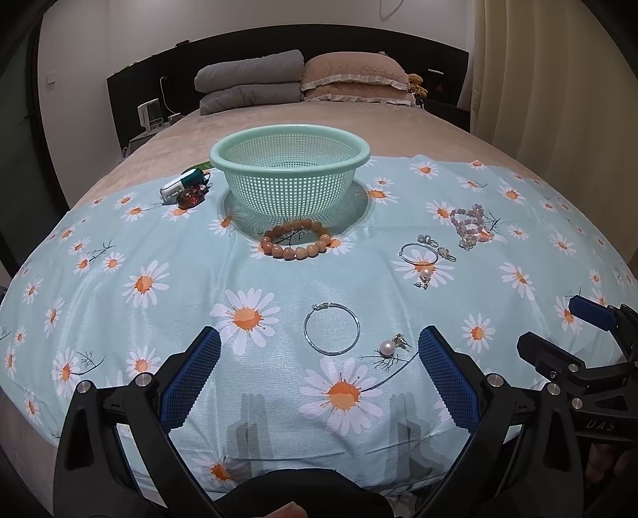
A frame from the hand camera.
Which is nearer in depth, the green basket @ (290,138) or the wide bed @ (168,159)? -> green basket
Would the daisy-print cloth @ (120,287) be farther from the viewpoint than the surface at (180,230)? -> No
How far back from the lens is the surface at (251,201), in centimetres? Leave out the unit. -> 27.2
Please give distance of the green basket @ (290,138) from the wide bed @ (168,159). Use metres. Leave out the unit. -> 0.397
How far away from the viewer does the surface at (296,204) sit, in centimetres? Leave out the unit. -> 26.6
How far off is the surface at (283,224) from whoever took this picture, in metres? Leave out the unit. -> 0.284
